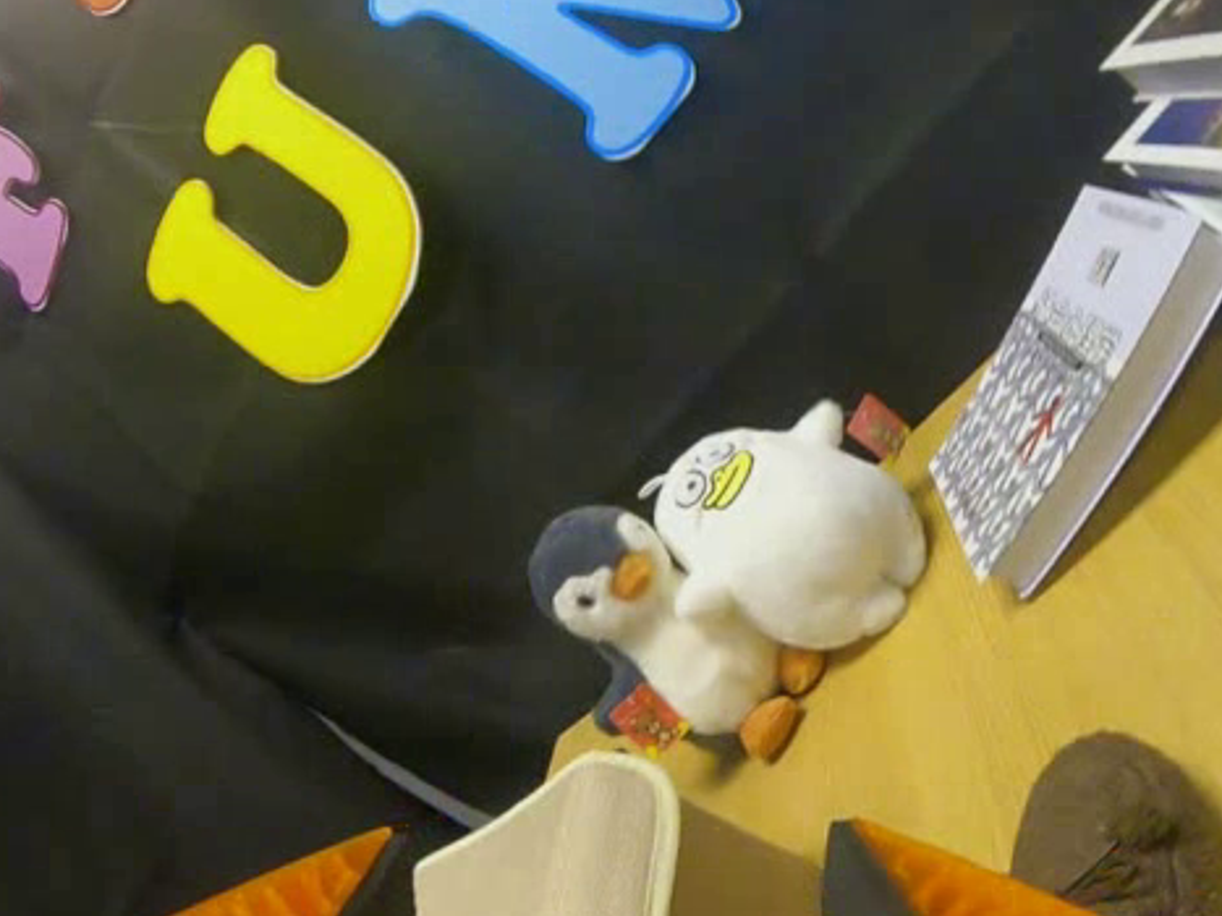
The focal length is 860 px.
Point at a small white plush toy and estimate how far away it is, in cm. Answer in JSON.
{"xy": [786, 519], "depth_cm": 54.6}
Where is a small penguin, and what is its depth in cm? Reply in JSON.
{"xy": [600, 571], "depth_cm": 56.6}
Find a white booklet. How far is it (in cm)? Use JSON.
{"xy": [1134, 278], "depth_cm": 38.8}
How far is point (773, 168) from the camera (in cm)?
61.9
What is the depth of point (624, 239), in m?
0.680
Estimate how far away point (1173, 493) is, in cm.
38.6
